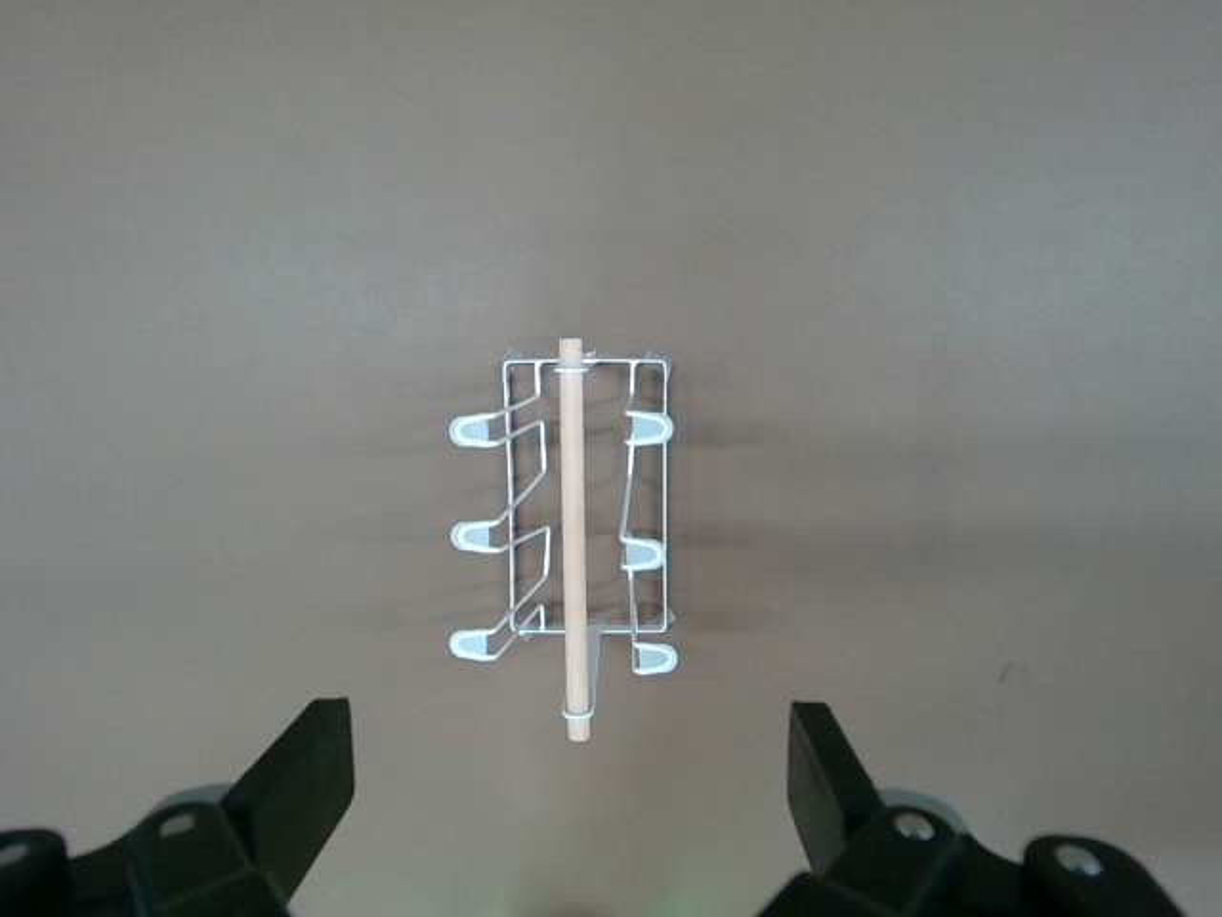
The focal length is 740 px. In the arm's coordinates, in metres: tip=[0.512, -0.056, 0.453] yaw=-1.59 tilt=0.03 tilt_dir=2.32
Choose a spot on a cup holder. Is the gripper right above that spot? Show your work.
Cup holder: pixel (566, 541)
Where the gripper would land: (616, 482)
Error right in the picture ~ -0.026 m
Error up in the picture ~ -0.012 m
Picture right, in the arm's axes = (cos(yaw), sin(yaw)) = (cos(-1.59), sin(-1.59)) = (-0.019, -1.000)
Picture up, in the arm's axes = (-sin(yaw), cos(yaw)) = (1.000, -0.019)
Move = error right * picture right + error up * picture up = -0.026 * (-0.019, -1.000) + (-0.012) * (1.000, -0.019) = (-0.012, 0.026) m
Goal = tip + move = (0.512, -0.056) + (-0.012, 0.026) = (0.500, -0.030) m
Distance to move = sqrt((-0.012)**2 + 0.026**2) = 0.029 m
Lined up (within 0.02 m)? 0.029 >= 0.02, so no
